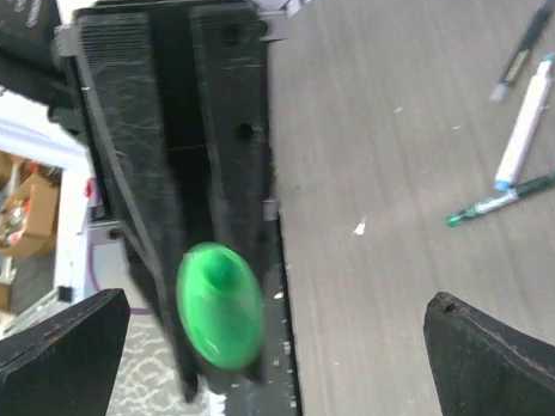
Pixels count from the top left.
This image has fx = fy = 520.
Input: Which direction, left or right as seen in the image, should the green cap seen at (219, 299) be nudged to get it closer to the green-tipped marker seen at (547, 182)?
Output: right
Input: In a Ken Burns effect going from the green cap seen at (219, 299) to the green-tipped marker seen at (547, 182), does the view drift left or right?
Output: right
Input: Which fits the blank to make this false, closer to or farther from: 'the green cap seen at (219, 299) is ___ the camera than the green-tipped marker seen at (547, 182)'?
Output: farther from
